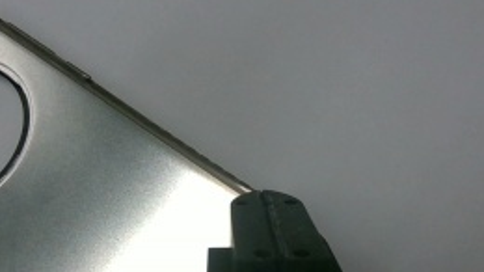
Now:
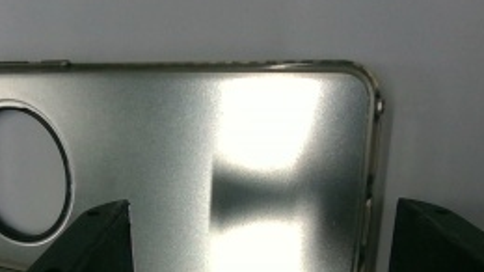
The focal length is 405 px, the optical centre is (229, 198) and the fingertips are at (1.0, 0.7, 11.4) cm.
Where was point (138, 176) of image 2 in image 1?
[76, 209]
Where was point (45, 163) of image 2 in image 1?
out of view
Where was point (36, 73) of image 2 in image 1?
[53, 66]
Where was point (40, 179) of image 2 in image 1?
out of view
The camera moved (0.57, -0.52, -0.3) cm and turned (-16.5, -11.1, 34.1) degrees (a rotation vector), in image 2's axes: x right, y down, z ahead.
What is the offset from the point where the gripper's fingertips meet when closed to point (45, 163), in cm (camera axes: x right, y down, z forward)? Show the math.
Match in image 1: out of view, so can't triangulate
Estimated depth ≈ 15.3 cm
Right of the camera = (x - centre x) * depth / focal length = (45 - 229) * 15.3 / 405 = -7.0 cm
Down from the camera = (y - centre y) * depth / focal length = (163 - 198) * 15.3 / 405 = -1.3 cm
Offset = (right, down, depth) - fingertips = (-7.0, -1.3, 15.3) - (1.0, 0.7, 11.4) = (-8.0, -2.0, 3.9) cm
Is that point where the fingertips would close? no
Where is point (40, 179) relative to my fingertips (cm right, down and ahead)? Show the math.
Match in image 1: out of view, so can't triangulate
Estimated depth ≈ 15.6 cm
Right of the camera = (x - centre x) * depth / focal length = (40 - 229) * 15.6 / 405 = -7.3 cm
Down from the camera = (y - centre y) * depth / focal length = (179 - 198) * 15.6 / 405 = -0.7 cm
Offset = (right, down, depth) - fingertips = (-7.3, -0.7, 15.6) - (1.0, 0.7, 11.4) = (-8.3, -1.4, 4.2) cm
Is that point where the fingertips would close? no
